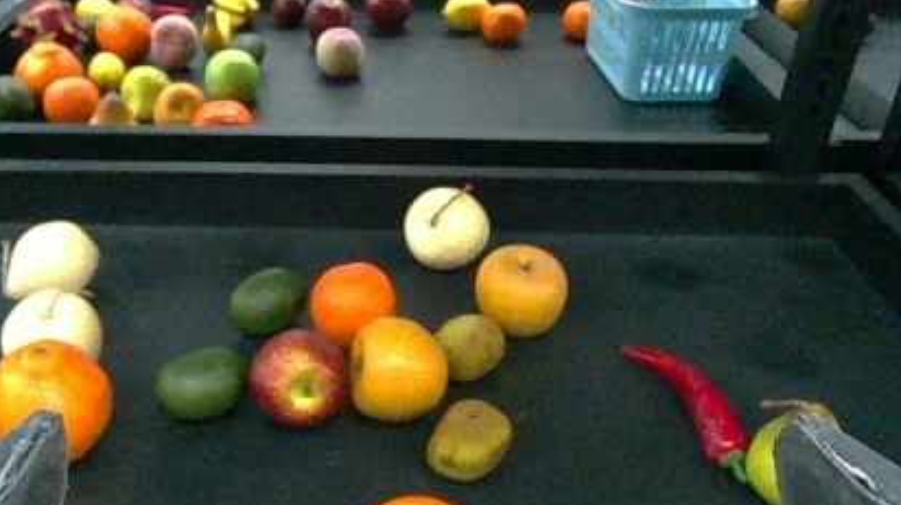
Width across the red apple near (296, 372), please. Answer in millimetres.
~79 millimetres.
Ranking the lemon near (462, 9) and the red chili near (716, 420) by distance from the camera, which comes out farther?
The lemon.
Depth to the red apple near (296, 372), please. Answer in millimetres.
~687 millimetres.
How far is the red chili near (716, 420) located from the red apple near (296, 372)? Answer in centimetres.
~33.7 centimetres.
